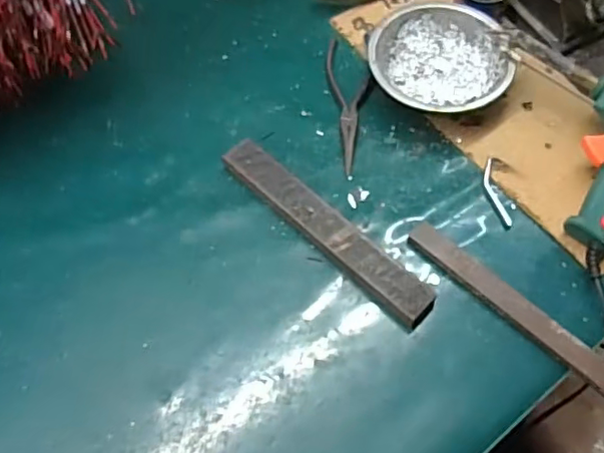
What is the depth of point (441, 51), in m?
0.510
